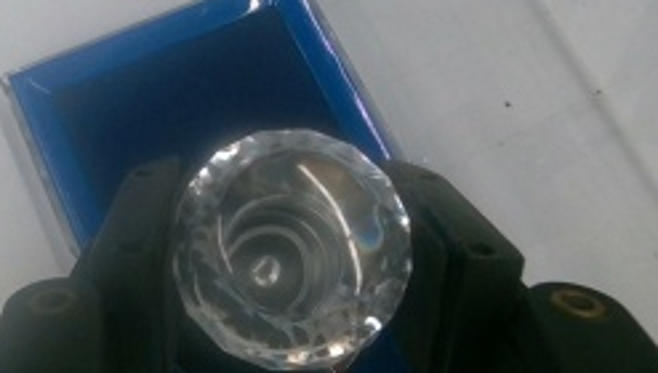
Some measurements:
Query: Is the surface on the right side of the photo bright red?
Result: No, the surface there is a pale grey or white.
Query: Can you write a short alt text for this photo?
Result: A clear, faceted round object sits between dark gripper jaws, with a blue box on a pale surface behind it.
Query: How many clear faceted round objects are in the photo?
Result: There is one clear faceted round object.
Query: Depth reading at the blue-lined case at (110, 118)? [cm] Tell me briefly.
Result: Depth: 14.3 centimeters.
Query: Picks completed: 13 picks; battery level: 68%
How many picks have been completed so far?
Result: So far, 13 picks have been completed.
